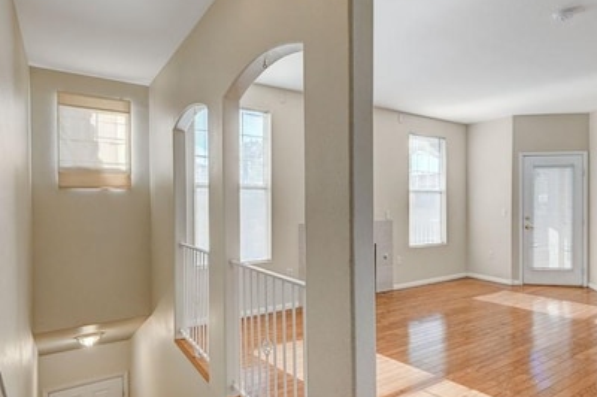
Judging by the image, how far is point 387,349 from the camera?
3583 mm

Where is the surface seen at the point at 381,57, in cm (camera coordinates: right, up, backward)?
(82, 137, -377)

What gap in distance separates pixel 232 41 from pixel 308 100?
1035 mm

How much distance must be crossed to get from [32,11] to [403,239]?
4960mm

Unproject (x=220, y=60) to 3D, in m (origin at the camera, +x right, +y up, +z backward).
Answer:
(-0.47, 0.86, -2.52)

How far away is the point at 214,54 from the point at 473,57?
253cm

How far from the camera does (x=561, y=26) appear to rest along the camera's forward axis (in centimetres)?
295

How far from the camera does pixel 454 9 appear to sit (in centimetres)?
278

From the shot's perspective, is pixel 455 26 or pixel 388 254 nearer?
pixel 455 26

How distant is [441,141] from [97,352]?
18.9 feet

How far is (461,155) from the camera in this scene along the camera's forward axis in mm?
6638

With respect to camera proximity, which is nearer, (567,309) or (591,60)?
(591,60)

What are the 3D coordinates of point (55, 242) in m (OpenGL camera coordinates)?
(-2.30, -0.42, -4.02)

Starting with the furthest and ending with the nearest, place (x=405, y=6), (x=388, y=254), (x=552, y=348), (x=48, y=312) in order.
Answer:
(x=388, y=254) → (x=48, y=312) → (x=552, y=348) → (x=405, y=6)

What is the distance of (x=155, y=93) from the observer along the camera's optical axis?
413 centimetres

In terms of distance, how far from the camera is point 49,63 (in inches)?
152

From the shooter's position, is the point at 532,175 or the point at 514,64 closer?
the point at 514,64

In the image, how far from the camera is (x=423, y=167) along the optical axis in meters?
6.24

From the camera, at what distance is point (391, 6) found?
2.79 meters

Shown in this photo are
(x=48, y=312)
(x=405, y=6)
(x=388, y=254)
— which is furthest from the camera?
(x=388, y=254)

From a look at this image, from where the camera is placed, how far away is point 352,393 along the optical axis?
133cm

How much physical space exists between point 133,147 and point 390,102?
329cm

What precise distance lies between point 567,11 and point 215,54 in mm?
2534
